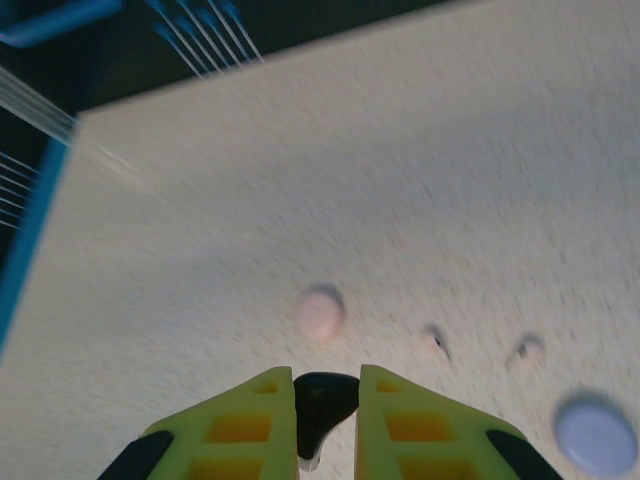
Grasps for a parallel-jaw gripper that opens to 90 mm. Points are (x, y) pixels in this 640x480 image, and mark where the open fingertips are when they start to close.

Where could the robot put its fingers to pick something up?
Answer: [[305, 347], [338, 286]]

